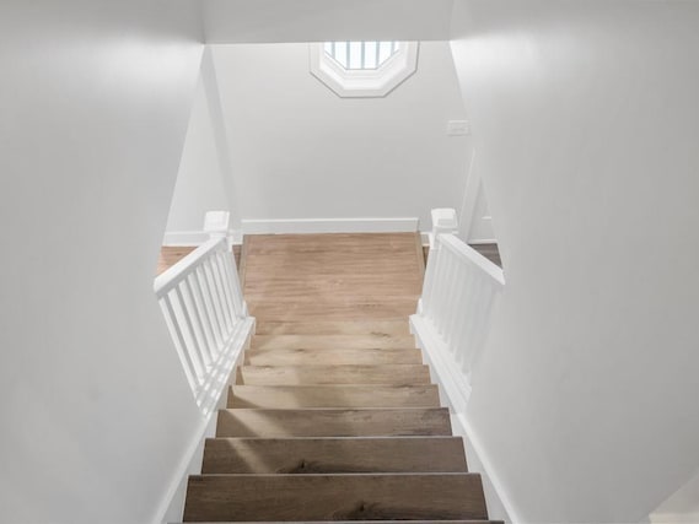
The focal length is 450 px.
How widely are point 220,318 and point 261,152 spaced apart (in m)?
1.98

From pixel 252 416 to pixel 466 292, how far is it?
47.1 inches

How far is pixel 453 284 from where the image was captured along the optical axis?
7.72ft

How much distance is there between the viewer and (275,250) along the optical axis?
4470 mm

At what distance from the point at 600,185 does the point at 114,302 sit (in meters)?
1.17

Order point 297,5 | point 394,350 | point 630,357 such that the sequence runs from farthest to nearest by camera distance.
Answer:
point 394,350, point 297,5, point 630,357

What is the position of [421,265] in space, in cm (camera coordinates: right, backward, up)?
(68, -432, -3)

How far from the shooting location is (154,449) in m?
1.49

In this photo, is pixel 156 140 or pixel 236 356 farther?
pixel 236 356

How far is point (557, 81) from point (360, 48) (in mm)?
3140

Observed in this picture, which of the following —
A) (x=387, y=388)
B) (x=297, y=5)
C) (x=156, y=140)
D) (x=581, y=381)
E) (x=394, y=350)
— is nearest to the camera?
(x=581, y=381)

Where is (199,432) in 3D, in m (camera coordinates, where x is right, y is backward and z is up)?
(-0.65, -1.93, -0.74)

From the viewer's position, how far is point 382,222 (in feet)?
15.1

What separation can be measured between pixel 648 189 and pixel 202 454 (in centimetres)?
191

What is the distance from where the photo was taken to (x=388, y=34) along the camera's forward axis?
2.03m

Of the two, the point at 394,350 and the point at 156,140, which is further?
the point at 394,350

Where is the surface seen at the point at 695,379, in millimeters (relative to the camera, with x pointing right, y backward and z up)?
(504, -677, -172)

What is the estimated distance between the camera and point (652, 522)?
84cm

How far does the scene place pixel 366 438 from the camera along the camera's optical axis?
2.04 metres

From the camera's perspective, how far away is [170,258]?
449 cm

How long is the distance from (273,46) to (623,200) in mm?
3323

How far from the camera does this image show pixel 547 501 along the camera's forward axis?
1.28 metres

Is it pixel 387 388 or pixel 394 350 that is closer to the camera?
pixel 387 388
